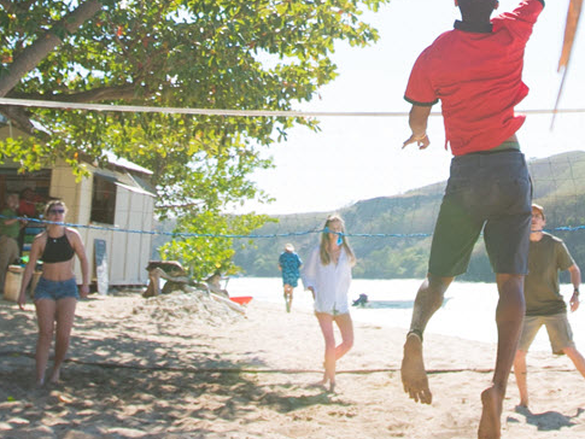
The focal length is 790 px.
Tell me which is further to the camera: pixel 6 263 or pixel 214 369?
pixel 6 263

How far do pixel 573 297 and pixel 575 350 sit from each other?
89 centimetres

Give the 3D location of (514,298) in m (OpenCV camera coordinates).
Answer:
(0.98, 0.35, 3.48)

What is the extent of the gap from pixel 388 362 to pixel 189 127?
447cm

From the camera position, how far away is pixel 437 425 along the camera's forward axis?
5992 mm

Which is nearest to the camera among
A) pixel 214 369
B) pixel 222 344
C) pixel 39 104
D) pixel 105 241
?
pixel 39 104

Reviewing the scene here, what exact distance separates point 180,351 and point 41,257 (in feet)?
13.7

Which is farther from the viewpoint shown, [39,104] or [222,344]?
[222,344]

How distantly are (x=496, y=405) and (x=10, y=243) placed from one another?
1289 centimetres

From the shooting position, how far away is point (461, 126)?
341cm

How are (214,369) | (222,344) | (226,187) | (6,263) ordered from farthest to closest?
(226,187) > (6,263) > (222,344) > (214,369)

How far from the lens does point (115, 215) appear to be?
68.2 feet

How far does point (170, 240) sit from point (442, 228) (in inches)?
785

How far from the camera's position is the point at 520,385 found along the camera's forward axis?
673 centimetres

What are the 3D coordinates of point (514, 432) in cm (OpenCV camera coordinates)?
(162, 154, 581)

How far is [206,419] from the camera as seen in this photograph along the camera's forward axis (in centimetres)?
641

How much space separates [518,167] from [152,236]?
72.7ft

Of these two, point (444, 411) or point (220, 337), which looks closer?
point (444, 411)

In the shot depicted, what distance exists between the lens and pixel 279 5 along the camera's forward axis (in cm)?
1027

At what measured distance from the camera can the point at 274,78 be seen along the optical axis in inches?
412

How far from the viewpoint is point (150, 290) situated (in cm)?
1821

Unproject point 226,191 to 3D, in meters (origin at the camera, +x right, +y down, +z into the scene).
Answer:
(-2.10, -0.94, 25.77)

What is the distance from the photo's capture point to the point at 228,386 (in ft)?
26.7
